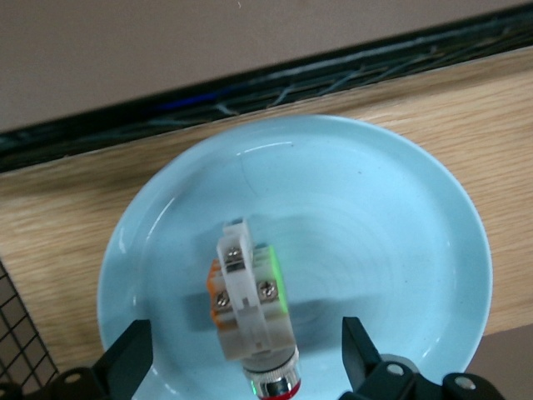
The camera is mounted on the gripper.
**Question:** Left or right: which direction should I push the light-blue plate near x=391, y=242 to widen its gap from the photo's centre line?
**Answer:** right

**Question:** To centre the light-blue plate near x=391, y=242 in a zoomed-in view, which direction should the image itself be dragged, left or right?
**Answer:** left

